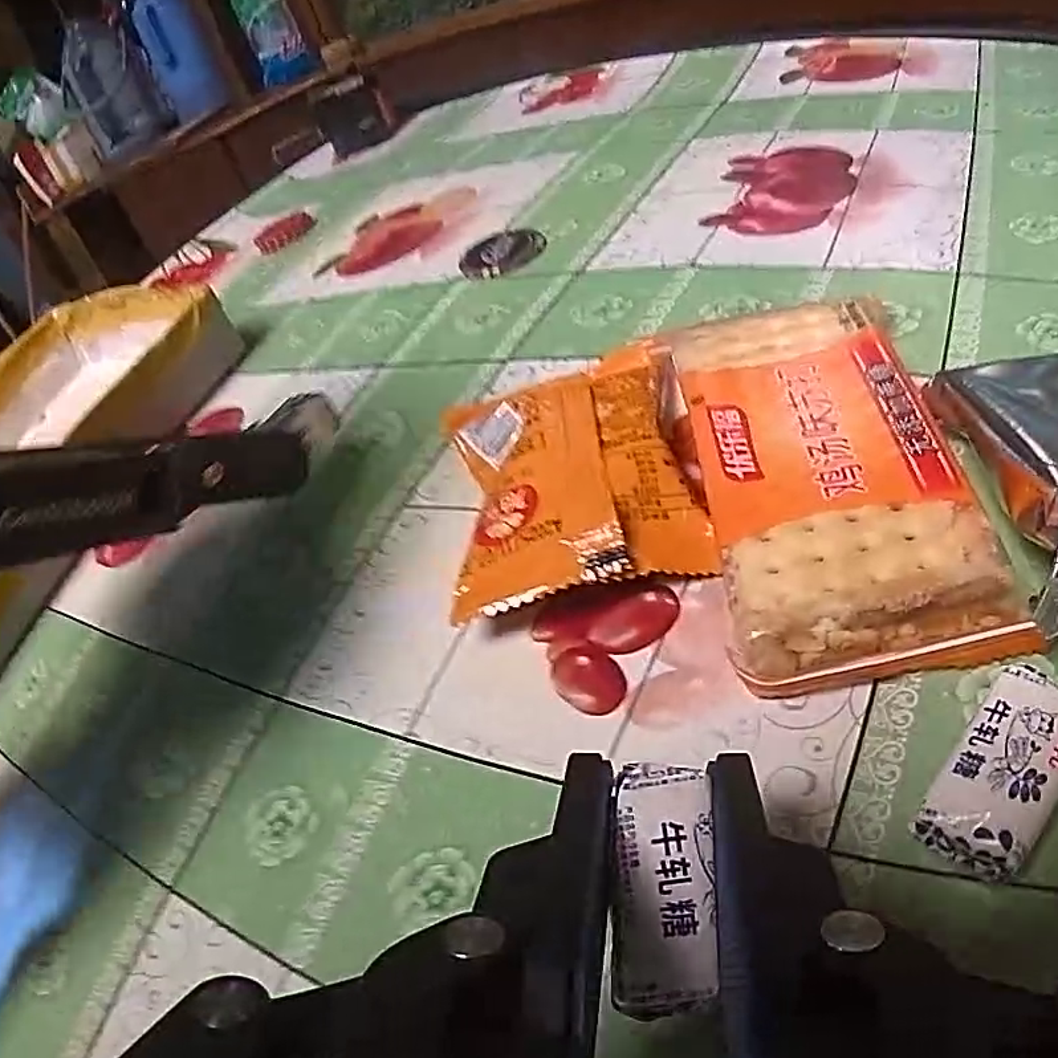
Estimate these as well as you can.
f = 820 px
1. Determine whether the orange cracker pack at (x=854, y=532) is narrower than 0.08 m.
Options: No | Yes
Yes
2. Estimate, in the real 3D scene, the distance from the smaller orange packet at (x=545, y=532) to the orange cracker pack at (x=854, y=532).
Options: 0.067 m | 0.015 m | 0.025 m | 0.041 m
0.067 m
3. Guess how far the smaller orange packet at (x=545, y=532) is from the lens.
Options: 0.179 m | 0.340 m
0.179 m
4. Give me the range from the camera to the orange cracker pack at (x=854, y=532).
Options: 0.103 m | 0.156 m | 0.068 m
0.156 m
